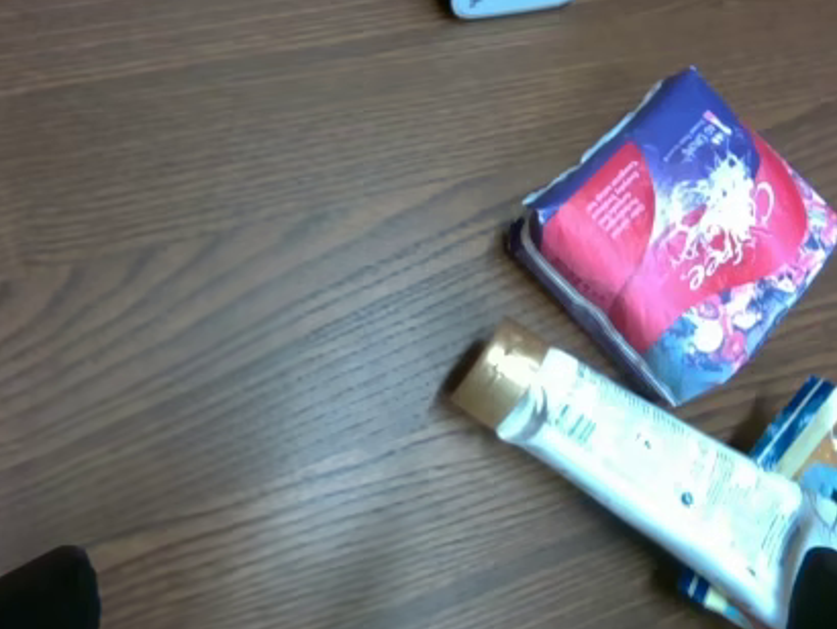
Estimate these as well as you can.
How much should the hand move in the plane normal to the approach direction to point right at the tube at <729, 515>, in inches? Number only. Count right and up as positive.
+5.3, -4.9
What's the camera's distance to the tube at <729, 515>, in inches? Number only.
11.7
